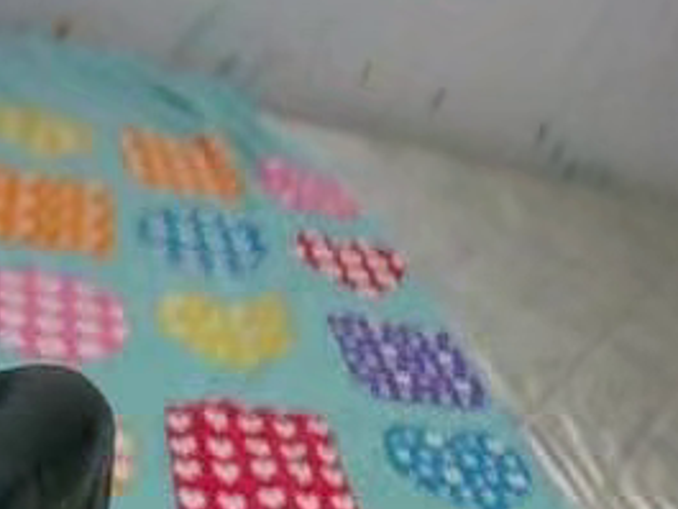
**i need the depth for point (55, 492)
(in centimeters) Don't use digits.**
eight centimetres

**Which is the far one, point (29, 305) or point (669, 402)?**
point (669, 402)

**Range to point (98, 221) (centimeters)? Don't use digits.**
ninety-five centimetres

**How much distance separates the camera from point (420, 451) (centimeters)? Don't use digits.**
seventy-nine centimetres

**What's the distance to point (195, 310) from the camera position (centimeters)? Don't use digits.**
eighty-seven centimetres

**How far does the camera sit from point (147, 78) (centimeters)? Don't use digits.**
one hundred twenty-seven centimetres

